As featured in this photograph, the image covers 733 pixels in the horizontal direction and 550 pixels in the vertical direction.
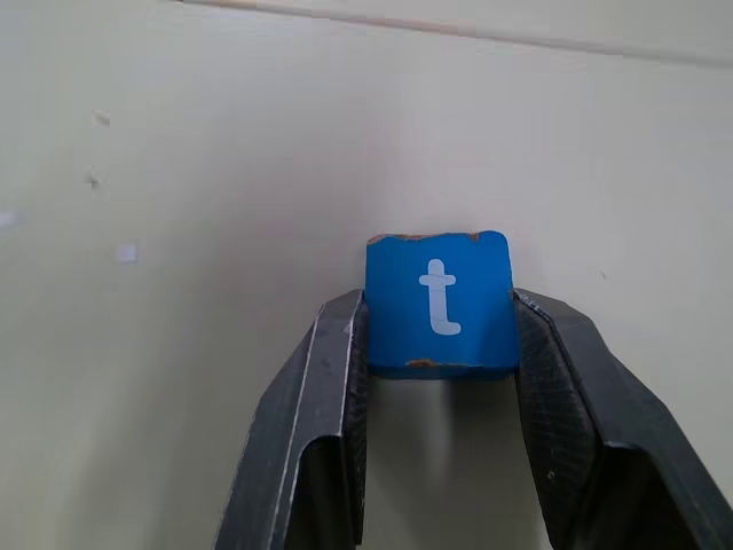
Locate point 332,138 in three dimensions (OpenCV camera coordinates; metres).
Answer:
(-0.008, -0.039, 0.129)

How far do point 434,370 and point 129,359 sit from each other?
2.63 inches

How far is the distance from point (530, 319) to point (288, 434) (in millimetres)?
51

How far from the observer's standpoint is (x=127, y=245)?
11.3 cm

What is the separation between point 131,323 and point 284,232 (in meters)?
0.04

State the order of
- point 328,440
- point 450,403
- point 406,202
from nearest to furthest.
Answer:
point 328,440
point 450,403
point 406,202

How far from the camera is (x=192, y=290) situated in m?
0.11

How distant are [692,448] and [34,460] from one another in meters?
0.11

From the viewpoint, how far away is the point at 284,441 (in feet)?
0.20

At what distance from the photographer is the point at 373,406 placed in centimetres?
9.4

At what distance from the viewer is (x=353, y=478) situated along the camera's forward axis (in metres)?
0.07

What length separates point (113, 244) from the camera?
0.11 m

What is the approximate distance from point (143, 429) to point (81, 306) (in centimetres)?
3.5

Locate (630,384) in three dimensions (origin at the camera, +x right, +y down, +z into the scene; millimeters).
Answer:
(39, 16, 64)

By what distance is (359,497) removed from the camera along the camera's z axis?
0.07 meters

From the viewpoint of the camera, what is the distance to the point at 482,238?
106 millimetres

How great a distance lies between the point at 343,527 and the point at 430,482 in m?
0.02

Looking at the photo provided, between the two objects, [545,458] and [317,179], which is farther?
[317,179]

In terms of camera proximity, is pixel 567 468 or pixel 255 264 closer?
pixel 567 468

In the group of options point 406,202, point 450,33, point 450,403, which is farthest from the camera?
point 450,33

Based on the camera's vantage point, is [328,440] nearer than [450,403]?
Yes

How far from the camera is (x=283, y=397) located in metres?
0.07

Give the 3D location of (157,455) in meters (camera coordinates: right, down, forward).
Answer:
(-0.041, 0.036, 0.089)
